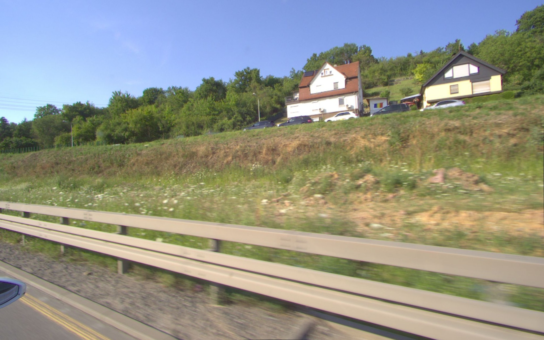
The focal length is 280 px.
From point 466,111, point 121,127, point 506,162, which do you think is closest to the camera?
point 506,162

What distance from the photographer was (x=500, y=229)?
5.87 metres

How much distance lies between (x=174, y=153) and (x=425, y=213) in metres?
27.4

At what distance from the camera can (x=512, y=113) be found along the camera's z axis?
803 inches

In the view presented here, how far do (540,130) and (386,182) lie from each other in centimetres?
1421

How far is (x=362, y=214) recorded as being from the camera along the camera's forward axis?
8.24 metres

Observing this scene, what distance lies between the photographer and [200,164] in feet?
88.6

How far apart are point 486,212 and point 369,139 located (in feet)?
54.5

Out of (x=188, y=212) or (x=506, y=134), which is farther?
(x=506, y=134)

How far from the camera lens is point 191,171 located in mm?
26997

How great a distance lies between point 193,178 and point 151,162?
8119 millimetres

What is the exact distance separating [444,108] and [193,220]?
95.3 feet

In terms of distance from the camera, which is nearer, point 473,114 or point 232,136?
point 473,114

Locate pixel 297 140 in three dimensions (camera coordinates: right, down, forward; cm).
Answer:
(225, -296, 2453)

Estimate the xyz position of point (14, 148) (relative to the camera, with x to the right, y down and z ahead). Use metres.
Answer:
(-49.20, -4.90, 53.10)

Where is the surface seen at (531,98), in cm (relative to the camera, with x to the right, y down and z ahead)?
(2075, -593, 2229)

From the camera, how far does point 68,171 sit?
32.6m

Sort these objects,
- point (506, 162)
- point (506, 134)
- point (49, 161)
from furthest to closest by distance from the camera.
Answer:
point (49, 161) > point (506, 134) > point (506, 162)

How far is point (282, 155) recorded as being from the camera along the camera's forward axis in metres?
24.2

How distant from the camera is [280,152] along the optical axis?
79.9 feet

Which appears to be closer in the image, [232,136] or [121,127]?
[232,136]

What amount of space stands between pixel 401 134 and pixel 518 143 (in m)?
6.83

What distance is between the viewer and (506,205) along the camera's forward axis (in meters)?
6.22
